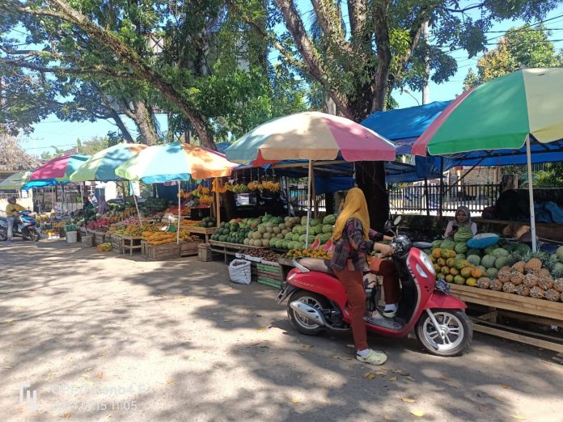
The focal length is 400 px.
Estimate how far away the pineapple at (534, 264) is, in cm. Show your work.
Opposite edges: (525, 265), (542, 265)
Real size ≈ 18.7 cm
Apparent size = 542 - 525 = 17 px
Depth = focal length × real size / apparent size = 400 × 18.7 / 17 = 440.0 cm
